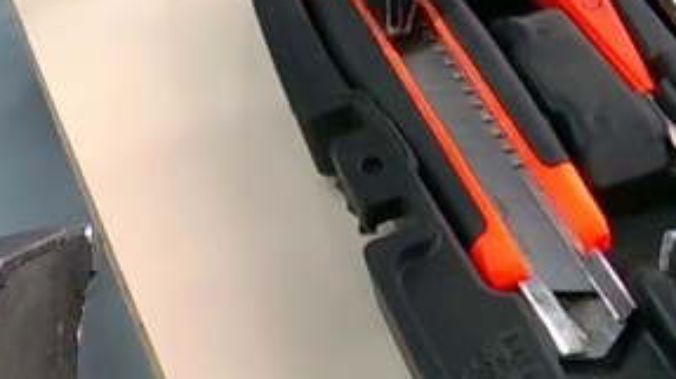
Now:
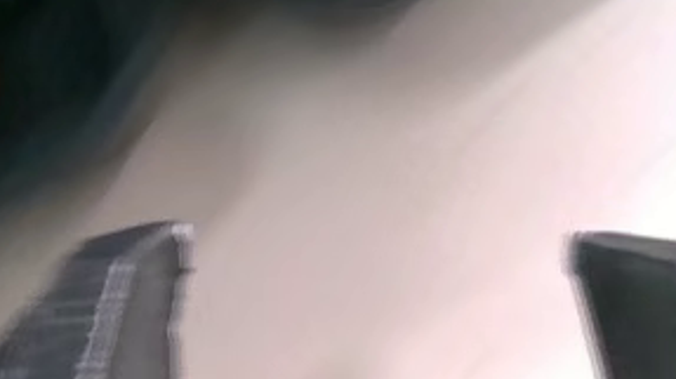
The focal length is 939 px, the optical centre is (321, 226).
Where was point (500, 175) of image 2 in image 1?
out of view
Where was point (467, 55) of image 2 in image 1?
out of view
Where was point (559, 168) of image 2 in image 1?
out of view
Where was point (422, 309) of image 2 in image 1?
out of view
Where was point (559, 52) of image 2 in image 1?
out of view
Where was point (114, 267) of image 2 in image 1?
on the gripper
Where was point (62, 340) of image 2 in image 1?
on the gripper
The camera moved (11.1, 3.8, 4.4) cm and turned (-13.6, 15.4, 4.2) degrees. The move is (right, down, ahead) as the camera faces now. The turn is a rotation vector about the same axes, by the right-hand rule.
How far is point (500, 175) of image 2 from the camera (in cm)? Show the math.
Same point in image 1: out of view, so can't triangulate
Depth ≈ 16.7 cm
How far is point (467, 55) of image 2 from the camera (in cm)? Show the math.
Same point in image 1: out of view, so can't triangulate
Depth ≈ 17.4 cm
